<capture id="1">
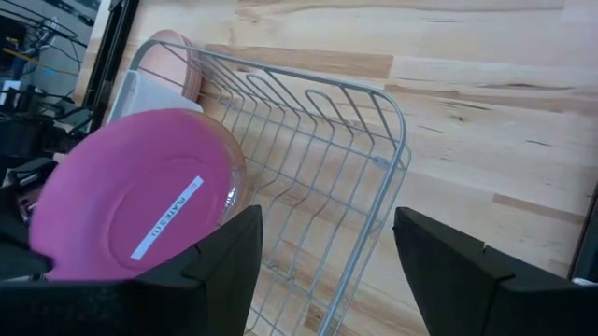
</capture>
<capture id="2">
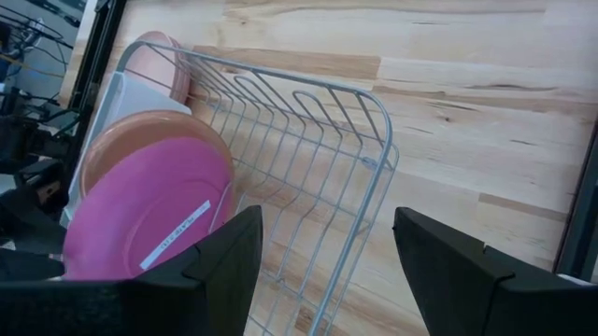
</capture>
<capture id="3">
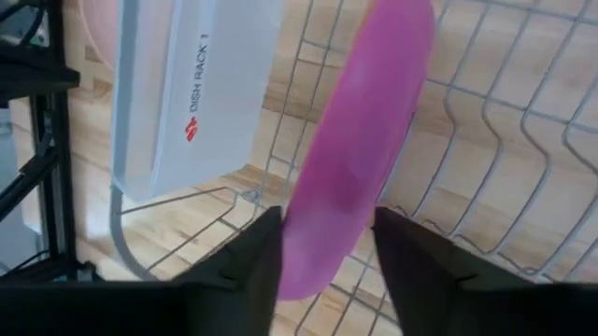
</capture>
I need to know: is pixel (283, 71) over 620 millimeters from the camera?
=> nope
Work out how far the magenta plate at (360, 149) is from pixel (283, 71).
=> 226 millimeters
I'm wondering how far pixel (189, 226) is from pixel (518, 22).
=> 426 millimeters
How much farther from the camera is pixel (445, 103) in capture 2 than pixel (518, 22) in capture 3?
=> 105 millimeters
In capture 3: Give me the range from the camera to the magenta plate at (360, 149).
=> 114 millimeters
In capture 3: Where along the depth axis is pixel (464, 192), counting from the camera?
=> 263 millimeters
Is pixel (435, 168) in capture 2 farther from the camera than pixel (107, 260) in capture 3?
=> nope
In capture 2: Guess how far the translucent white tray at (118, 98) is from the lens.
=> 356 millimeters
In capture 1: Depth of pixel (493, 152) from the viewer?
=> 299 millimeters
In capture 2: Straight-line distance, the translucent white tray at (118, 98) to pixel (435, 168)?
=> 372 millimeters
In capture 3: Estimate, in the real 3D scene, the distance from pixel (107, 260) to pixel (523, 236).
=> 620 millimeters
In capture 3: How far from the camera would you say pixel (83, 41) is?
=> 440 millimeters
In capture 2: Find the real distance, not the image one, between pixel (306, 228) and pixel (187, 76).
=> 349 millimeters
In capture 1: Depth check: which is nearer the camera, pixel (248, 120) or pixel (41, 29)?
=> pixel (248, 120)
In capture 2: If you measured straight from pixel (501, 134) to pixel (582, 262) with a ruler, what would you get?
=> 126 millimeters
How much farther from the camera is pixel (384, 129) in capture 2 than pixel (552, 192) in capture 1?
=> 84 millimeters
